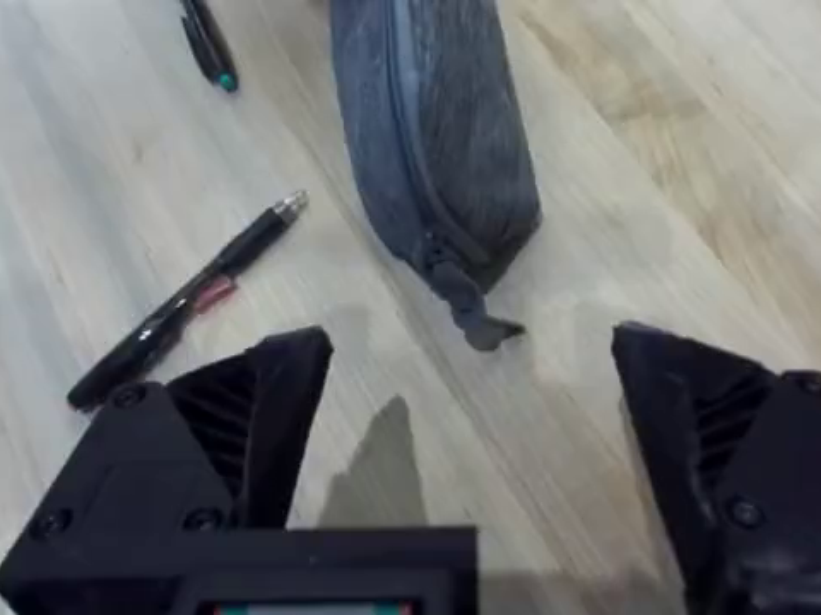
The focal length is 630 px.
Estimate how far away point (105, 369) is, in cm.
28.7
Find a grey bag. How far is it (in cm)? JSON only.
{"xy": [428, 99], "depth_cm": 22.7}
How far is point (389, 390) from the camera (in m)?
0.28
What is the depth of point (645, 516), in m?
0.26
